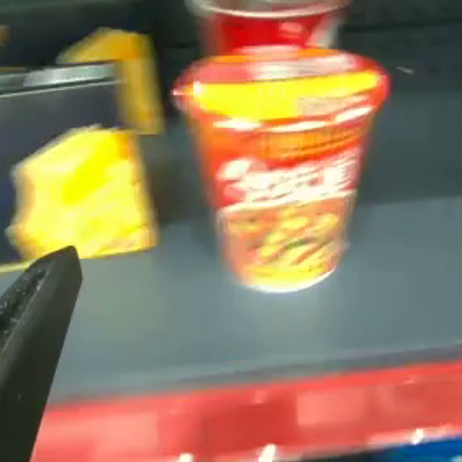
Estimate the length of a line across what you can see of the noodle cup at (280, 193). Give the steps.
True span ≈ 12.5 cm
Endpoints: (280, 51), (280, 290)
Apparent span = 290 - 51 = 239 px
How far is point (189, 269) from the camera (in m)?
0.321
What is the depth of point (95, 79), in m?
0.260
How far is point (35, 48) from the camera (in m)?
0.382
